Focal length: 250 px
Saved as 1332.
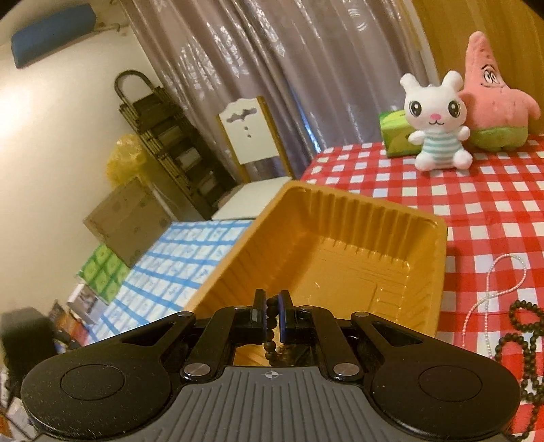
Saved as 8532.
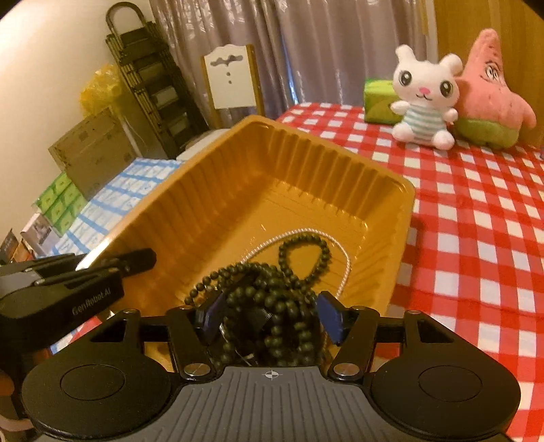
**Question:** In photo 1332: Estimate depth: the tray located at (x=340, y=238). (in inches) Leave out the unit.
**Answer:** 12.8

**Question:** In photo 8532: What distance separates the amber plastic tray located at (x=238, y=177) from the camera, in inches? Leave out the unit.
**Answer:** 11.8

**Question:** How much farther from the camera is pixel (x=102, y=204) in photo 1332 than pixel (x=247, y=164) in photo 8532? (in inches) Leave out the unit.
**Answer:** 35.3

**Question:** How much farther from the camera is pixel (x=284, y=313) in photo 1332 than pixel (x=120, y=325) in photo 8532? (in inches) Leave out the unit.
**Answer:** 0.9

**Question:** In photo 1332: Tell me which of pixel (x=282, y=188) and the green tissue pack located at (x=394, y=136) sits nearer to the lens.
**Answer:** pixel (x=282, y=188)

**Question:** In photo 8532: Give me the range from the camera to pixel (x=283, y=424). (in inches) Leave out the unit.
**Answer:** 1.6

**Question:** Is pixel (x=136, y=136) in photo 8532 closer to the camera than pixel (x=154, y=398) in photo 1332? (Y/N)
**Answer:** N

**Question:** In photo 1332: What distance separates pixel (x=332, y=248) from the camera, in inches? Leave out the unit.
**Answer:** 12.9

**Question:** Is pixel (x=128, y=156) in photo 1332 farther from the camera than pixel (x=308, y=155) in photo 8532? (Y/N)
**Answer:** Y

